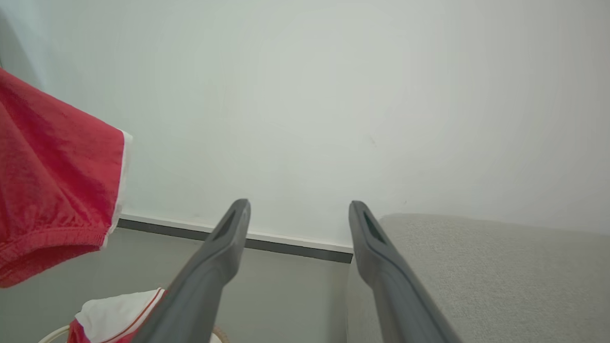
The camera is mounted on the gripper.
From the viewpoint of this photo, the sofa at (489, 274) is 32.6 centimeters away.
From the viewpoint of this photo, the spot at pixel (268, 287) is 72.7 centimeters away.
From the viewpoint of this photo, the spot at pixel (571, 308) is 26.4 centimeters away.
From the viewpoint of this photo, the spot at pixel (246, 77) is 70.6 centimeters away.
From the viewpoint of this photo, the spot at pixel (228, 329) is 58.4 centimeters away.
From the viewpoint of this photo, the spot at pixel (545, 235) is 42.1 centimeters away.
